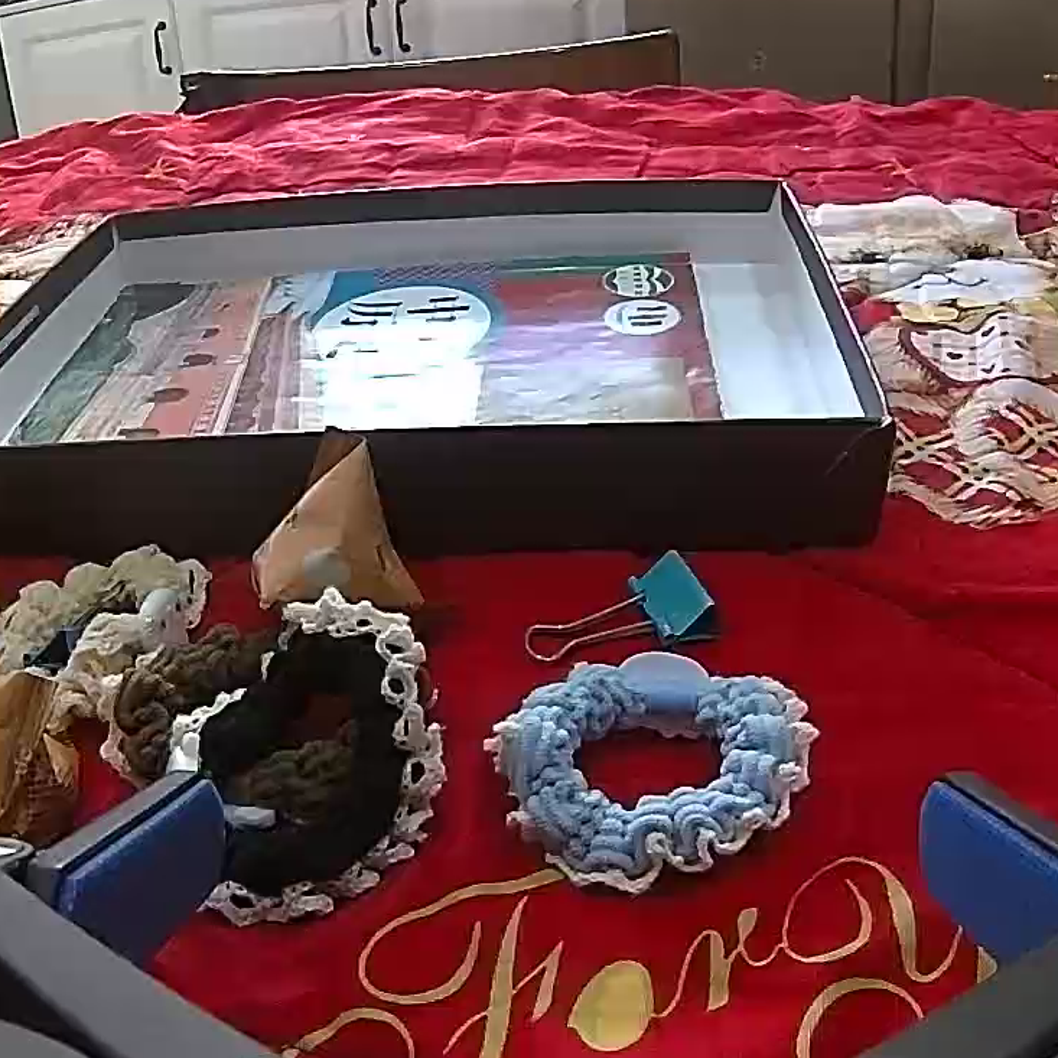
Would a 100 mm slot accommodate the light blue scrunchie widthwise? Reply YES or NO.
YES

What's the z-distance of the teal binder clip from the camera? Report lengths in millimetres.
280 mm

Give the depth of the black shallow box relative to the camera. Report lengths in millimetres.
291 mm

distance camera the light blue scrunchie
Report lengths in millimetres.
211 mm

